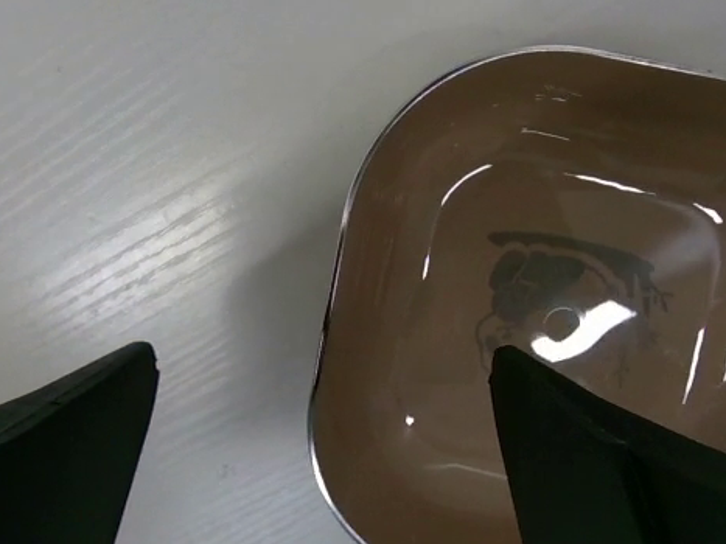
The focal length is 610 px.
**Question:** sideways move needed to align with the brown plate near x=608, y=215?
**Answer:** 8.1 centimeters to the right.

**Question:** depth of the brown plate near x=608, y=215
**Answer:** 17.4 centimeters.

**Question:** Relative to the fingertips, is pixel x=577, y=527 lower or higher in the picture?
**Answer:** Lower.

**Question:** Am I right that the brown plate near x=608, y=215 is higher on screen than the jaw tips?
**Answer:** Yes.

